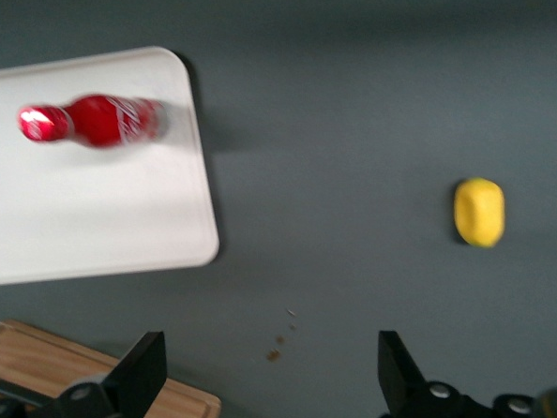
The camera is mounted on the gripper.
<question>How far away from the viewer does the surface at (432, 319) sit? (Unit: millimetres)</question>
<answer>475</answer>
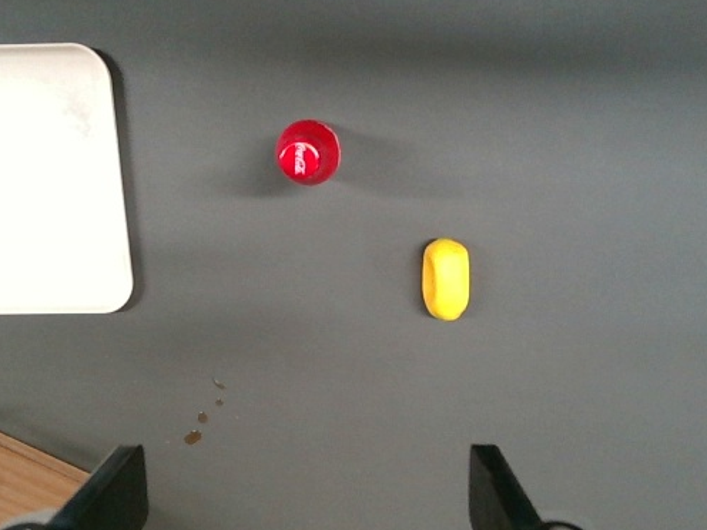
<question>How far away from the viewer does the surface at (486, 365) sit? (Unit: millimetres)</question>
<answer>595</answer>
